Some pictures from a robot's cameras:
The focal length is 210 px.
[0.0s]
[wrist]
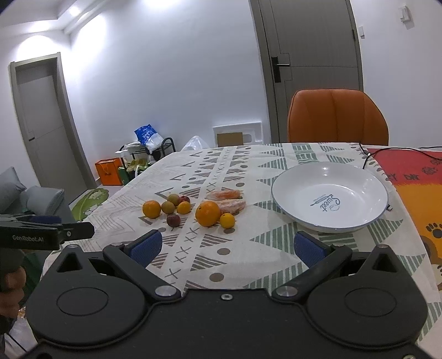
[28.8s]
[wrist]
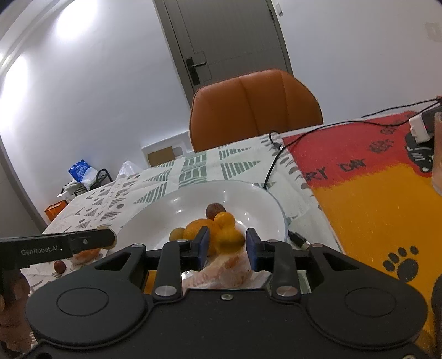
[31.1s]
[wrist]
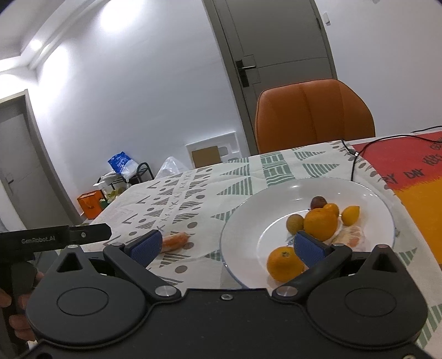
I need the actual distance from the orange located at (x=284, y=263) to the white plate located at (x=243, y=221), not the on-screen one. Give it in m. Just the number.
0.098

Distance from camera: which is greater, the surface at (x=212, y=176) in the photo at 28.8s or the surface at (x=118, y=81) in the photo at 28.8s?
surface at (x=118, y=81) in the photo at 28.8s

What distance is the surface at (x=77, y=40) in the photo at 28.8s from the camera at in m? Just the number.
1.152

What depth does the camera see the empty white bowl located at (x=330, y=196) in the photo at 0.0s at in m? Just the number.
0.343

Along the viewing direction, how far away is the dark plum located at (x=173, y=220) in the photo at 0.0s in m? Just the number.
0.349

